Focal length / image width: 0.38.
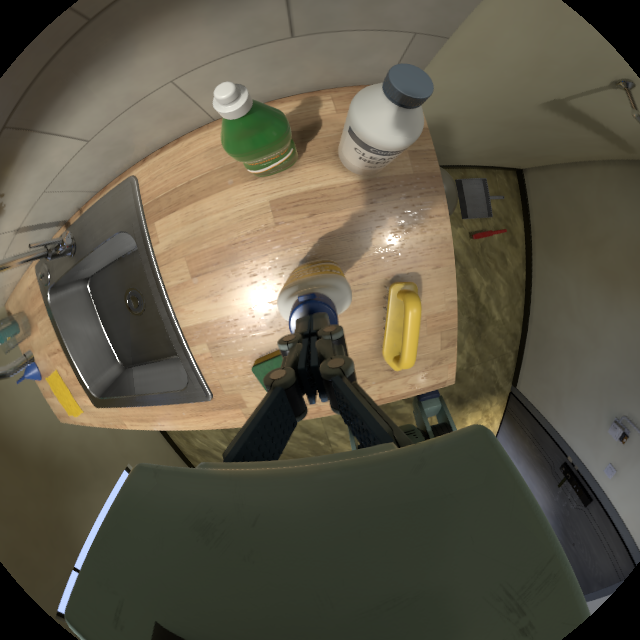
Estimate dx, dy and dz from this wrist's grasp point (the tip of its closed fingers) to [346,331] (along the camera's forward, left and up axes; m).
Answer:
(0.256, -0.051, -0.007)

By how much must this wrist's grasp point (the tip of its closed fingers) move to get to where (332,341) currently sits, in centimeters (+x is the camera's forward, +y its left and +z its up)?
(-2.9, -1.1, 0.1)

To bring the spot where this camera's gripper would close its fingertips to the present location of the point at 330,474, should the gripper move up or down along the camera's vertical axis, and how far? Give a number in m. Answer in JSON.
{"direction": "down", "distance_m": 0.016}

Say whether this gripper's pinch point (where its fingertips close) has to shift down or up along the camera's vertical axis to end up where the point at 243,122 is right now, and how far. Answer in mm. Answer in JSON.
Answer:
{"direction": "up", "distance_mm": 184}

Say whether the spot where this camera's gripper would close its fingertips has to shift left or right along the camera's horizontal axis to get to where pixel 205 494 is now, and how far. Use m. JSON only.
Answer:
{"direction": "left", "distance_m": 0.020}

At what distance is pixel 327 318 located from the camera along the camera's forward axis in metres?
0.17

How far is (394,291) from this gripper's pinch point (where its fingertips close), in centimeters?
23.4

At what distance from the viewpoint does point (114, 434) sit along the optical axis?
1.20m

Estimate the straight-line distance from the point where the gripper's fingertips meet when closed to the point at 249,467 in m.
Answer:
0.12

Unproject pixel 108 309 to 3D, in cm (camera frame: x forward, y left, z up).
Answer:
(57.8, 69.3, 3.4)

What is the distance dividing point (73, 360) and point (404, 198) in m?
0.96

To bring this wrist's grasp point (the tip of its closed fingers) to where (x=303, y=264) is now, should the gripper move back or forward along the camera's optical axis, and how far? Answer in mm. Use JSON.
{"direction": "forward", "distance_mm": 200}

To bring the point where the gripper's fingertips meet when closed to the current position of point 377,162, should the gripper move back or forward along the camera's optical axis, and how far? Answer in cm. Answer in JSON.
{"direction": "forward", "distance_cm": 7.9}

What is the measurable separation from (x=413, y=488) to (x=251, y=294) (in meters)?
0.40

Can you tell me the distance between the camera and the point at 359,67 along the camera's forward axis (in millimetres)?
209

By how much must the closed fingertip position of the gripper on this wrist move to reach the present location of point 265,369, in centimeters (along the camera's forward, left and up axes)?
(24.6, 9.3, -7.4)

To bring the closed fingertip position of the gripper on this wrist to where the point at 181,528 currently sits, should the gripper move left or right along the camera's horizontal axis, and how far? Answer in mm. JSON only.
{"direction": "left", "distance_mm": 23}

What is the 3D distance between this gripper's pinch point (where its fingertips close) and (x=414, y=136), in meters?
0.22

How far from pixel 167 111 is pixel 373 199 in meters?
0.35

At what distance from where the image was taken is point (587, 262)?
0.70 meters
